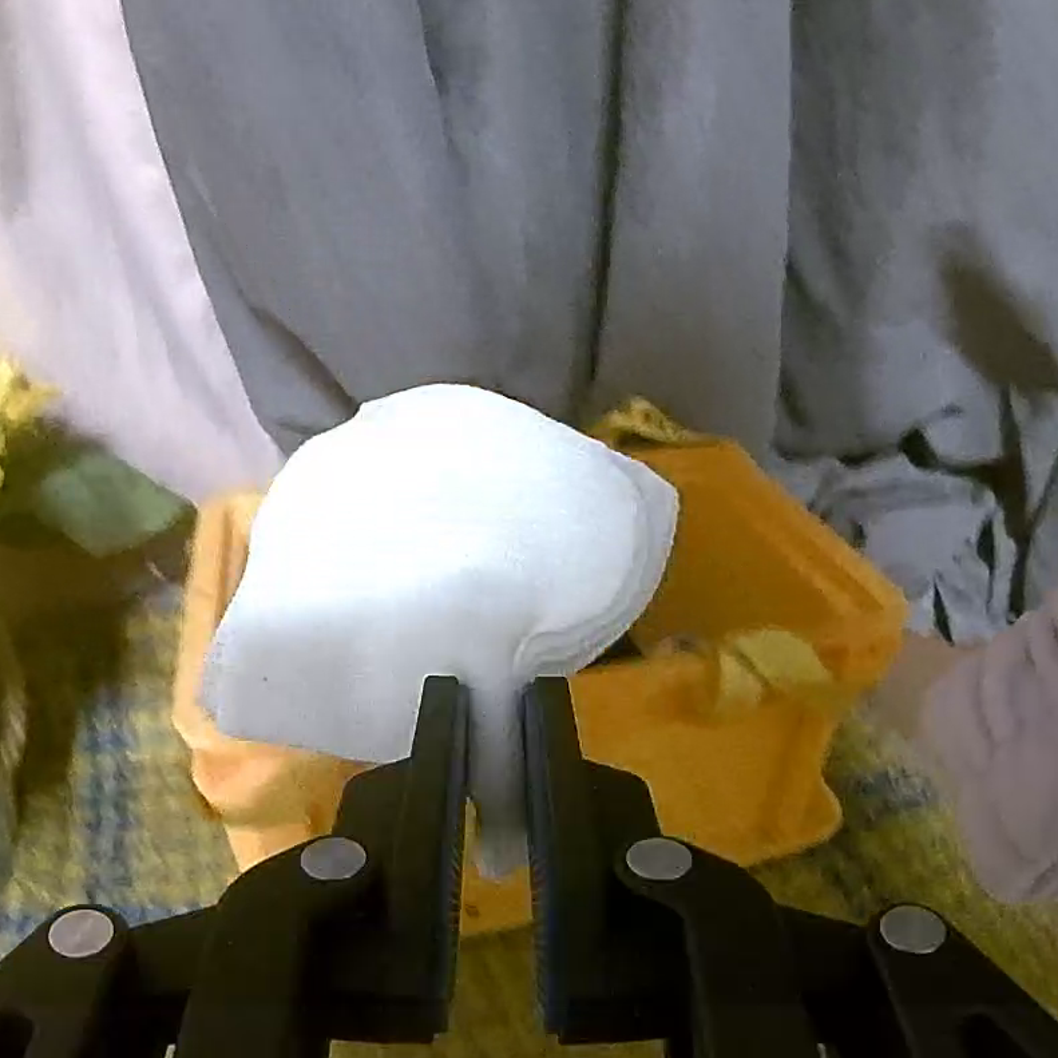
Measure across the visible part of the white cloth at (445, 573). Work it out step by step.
Real size ≈ 6.6 cm
Edges: (356, 758), (525, 407)
Size in the image = √((525 - 356)² + (758 - 407)²) = 390 px
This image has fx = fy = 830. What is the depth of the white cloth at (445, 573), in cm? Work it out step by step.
Distance from the camera = focal length · real size / size in the image = 830 · 6.6 / 390 = 14.0 cm
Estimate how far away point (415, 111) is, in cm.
34.4
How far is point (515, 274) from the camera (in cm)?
41.4
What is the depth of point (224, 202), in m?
0.390
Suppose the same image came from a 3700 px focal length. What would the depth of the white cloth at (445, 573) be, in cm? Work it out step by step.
Distance from the camera = focal length · real size / size in the image = 3700 · 6.6 / 390 = 62.6 cm
